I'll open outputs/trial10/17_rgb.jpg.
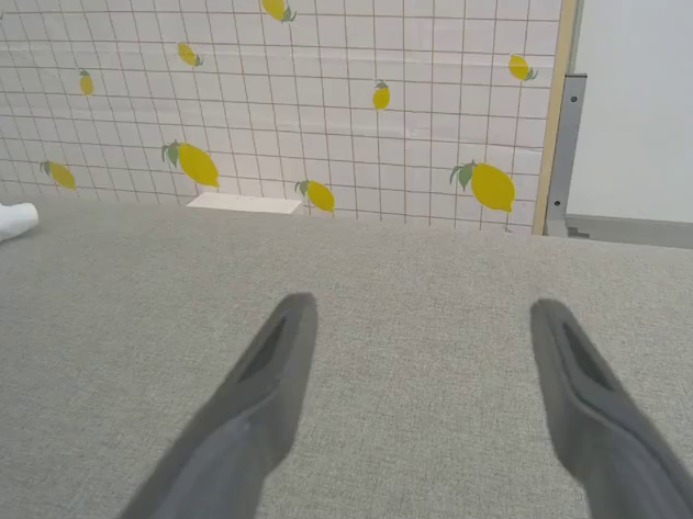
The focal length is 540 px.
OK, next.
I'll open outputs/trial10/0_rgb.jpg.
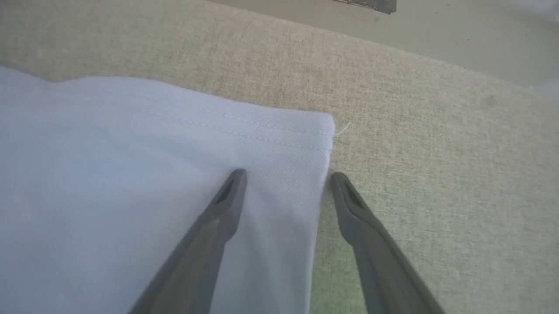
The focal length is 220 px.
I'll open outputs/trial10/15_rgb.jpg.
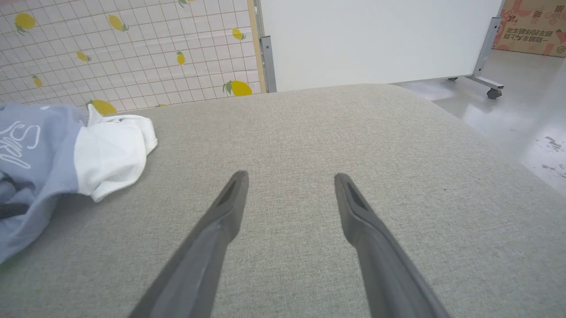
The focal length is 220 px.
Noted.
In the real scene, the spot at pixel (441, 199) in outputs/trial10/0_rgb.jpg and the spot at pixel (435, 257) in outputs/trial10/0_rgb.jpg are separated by three centimetres, point to point.
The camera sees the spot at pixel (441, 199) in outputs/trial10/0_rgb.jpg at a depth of twelve centimetres.
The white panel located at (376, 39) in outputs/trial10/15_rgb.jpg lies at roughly one hundred three centimetres from the camera.
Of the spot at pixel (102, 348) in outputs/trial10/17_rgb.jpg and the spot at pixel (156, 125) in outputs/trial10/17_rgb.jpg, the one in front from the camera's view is the spot at pixel (102, 348) in outputs/trial10/17_rgb.jpg.
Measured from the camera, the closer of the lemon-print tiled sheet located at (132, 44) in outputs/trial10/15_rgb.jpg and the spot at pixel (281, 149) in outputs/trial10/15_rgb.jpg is the spot at pixel (281, 149) in outputs/trial10/15_rgb.jpg.
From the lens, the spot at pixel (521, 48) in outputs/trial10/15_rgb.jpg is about one hundred eighty-nine centimetres away.
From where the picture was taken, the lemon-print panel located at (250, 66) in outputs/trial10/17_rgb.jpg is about ninety-eight centimetres away.
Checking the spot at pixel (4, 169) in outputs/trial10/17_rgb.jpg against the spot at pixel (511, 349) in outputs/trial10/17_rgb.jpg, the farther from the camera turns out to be the spot at pixel (4, 169) in outputs/trial10/17_rgb.jpg.
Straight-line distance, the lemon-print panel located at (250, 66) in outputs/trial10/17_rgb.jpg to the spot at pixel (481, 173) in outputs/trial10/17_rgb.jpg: forty-six centimetres.
